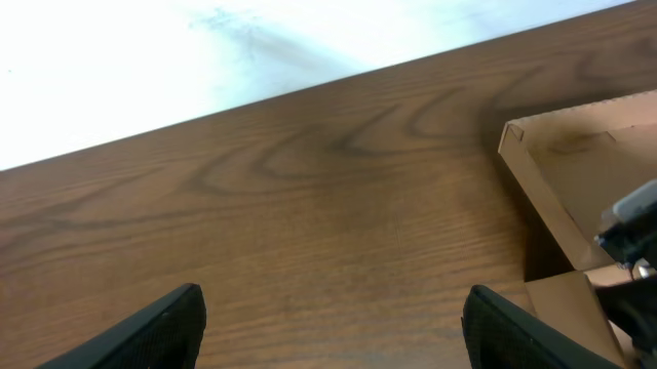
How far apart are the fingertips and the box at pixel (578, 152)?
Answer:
34.0 centimeters
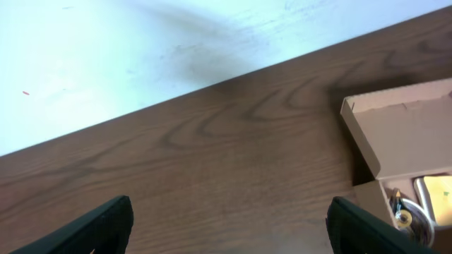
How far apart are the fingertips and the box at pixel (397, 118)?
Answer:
42.8 centimeters
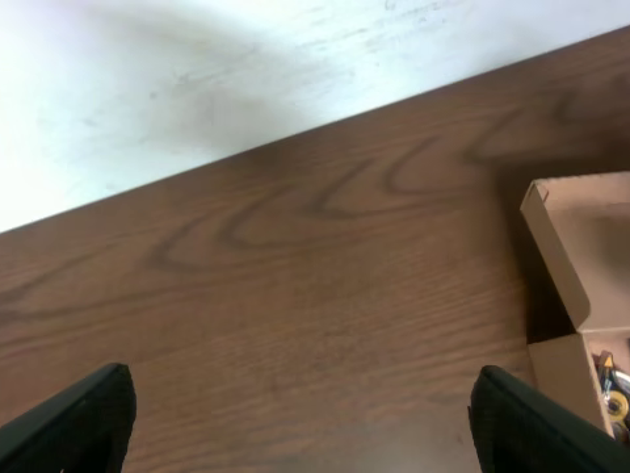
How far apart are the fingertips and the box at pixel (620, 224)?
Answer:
43.1 centimeters
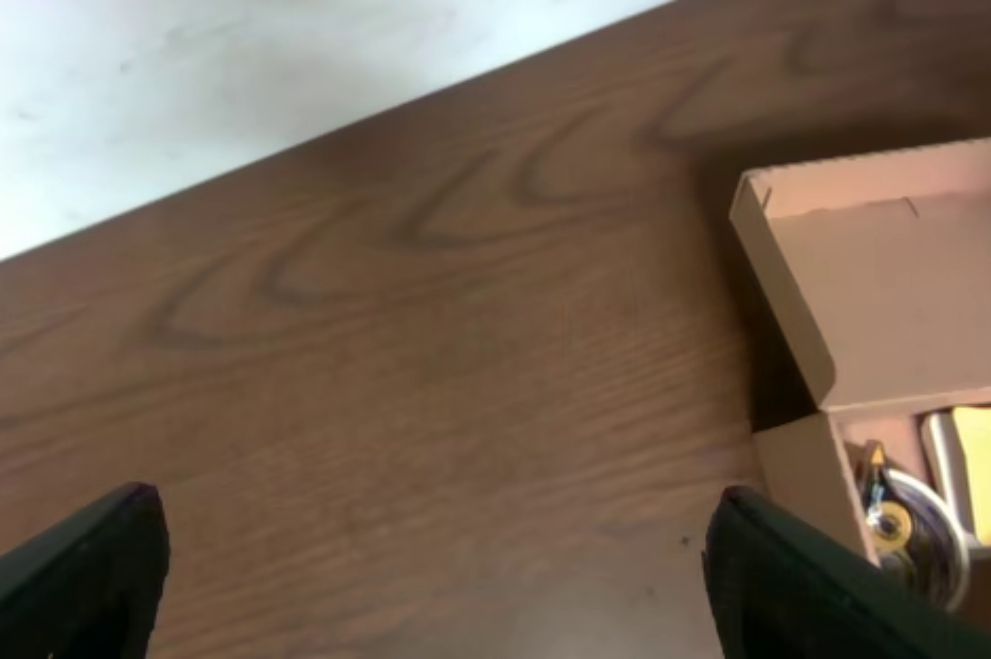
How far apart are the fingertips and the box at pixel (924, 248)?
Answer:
43.8 centimeters
